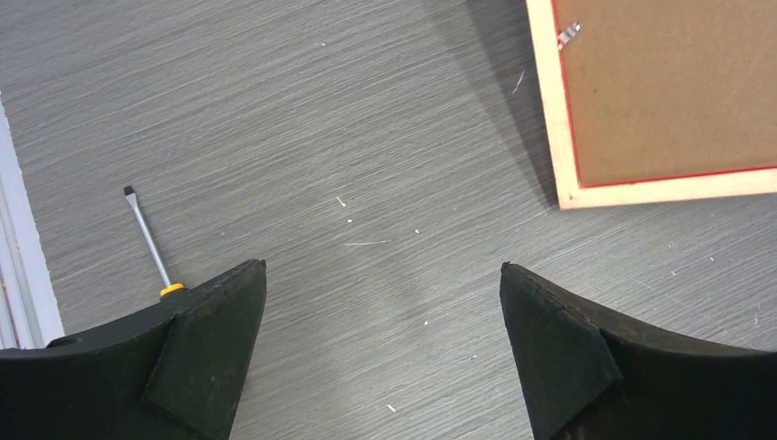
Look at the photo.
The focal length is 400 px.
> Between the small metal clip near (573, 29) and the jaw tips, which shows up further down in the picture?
In the picture, the jaw tips appear further down.
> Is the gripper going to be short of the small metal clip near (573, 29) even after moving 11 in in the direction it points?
nope
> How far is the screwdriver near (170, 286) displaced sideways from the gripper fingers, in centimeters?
Laterally, the screwdriver near (170, 286) lies away from the gripper tips by 16.9 cm left.
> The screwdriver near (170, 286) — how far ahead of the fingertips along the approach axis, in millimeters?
Along where the gripper points, the separation between its tips and the screwdriver near (170, 286) is 78 mm.
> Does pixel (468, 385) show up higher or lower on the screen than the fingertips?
In the picture, pixel (468, 385) appears lower than the fingertips.
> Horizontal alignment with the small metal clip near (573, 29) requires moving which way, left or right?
The lateral correction needed for the small metal clip near (573, 29) is to the right.
